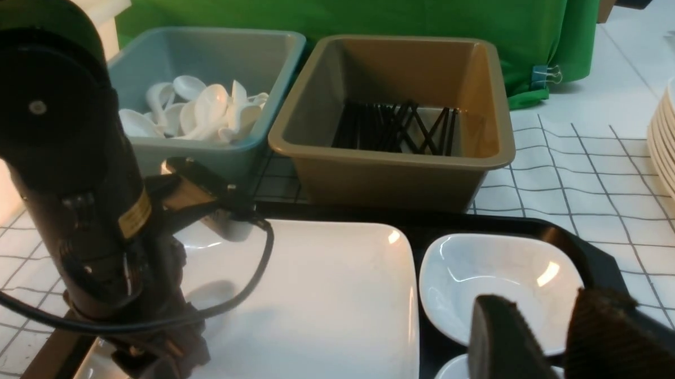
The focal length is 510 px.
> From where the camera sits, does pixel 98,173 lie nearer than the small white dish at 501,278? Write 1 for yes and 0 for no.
1
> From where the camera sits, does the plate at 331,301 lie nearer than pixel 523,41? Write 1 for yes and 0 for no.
1
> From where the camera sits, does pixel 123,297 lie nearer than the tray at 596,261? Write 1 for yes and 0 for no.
1
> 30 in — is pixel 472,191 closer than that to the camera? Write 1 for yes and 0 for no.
1
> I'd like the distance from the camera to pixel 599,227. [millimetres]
516 mm.
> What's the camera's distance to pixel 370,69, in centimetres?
70.6 cm.
